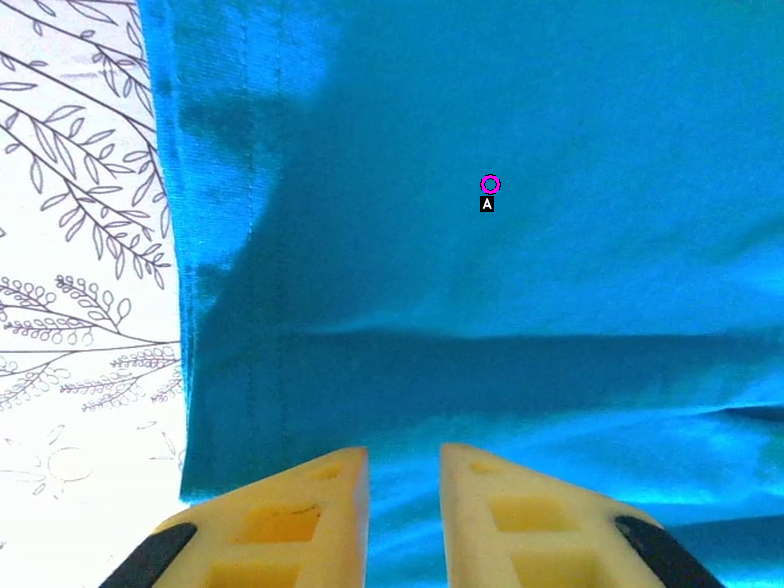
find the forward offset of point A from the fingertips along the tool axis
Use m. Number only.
0.052
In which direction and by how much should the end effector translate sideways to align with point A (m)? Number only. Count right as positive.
0.022
